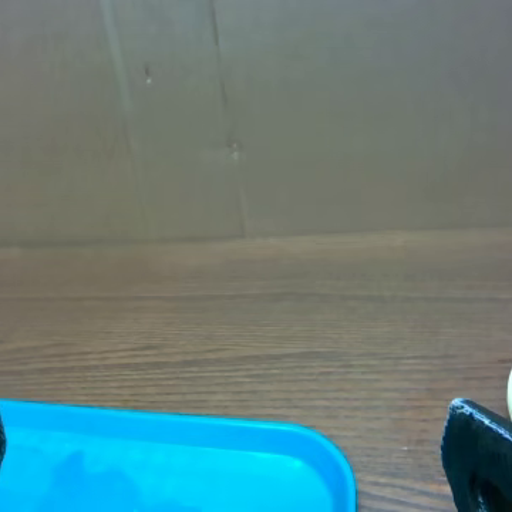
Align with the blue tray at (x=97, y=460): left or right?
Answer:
left
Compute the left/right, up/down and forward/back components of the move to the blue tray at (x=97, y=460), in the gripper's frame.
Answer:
0.089 m to the left, 0.200 m down, 0.166 m forward
